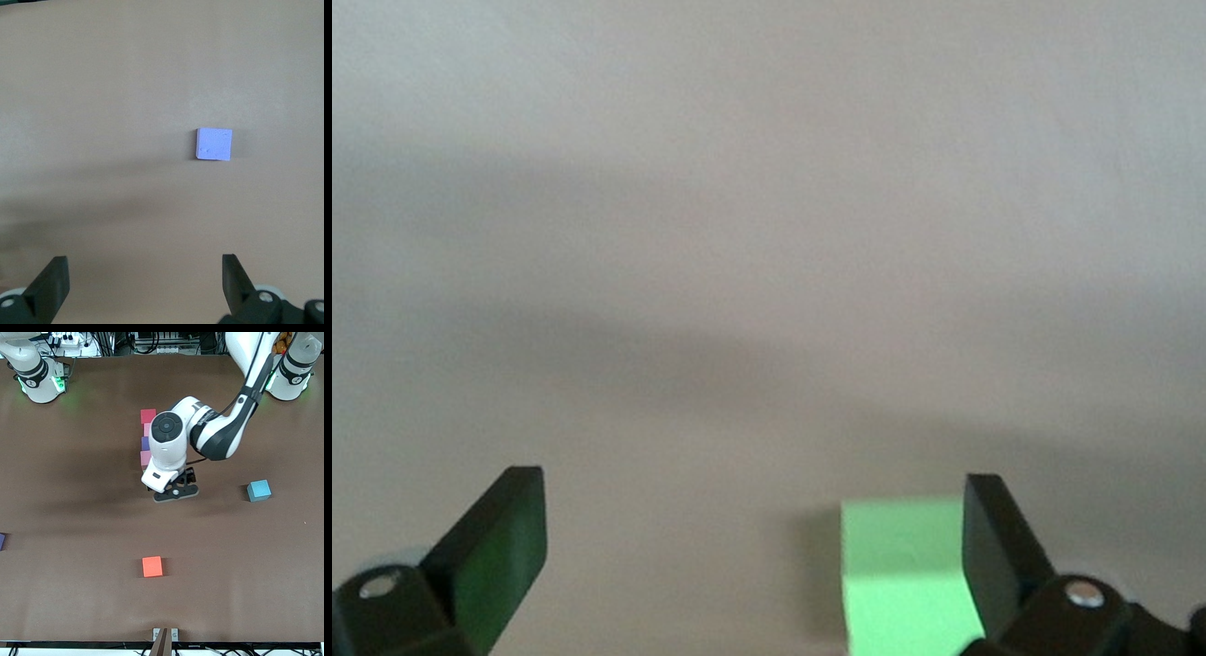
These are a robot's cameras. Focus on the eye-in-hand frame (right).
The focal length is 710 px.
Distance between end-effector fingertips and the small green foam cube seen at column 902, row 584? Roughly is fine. 17 centimetres
